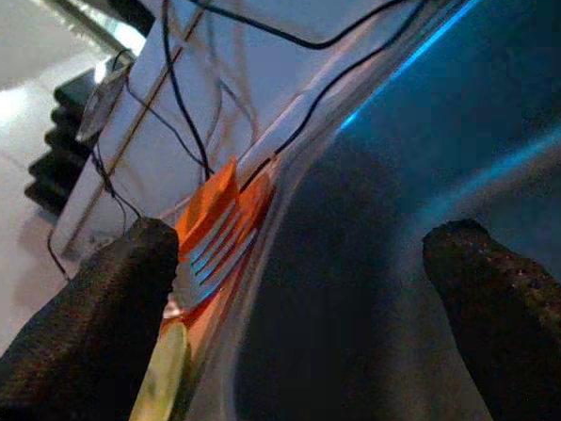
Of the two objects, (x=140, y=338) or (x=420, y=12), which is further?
(x=420, y=12)

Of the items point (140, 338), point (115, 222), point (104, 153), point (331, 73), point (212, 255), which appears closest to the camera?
point (140, 338)

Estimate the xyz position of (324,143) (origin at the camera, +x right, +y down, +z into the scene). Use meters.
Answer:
(0.049, -0.075, 0.419)

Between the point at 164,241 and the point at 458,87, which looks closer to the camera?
the point at 164,241

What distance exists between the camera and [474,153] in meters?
0.379

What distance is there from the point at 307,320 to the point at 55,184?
694mm

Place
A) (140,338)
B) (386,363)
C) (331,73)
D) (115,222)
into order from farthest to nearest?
(115,222) > (331,73) > (386,363) > (140,338)

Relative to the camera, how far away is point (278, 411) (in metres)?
0.249

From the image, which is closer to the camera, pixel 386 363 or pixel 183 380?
pixel 183 380

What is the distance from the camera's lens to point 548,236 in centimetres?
31.4

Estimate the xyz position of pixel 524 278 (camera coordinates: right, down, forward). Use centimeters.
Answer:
(4.6, 1.3, 7.0)

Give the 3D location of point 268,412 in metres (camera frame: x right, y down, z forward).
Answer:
(-0.008, 0.130, 0.242)

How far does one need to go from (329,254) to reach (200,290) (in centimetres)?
14.4

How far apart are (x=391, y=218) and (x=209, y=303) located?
219 mm

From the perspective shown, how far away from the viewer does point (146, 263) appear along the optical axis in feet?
0.259

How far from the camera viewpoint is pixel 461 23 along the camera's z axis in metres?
0.326

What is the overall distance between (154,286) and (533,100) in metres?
0.380

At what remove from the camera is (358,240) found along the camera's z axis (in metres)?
0.411

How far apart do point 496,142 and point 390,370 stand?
0.243 metres

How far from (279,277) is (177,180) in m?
0.366

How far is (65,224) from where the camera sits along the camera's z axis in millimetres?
793

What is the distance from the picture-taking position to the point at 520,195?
358mm

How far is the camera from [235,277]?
362 mm
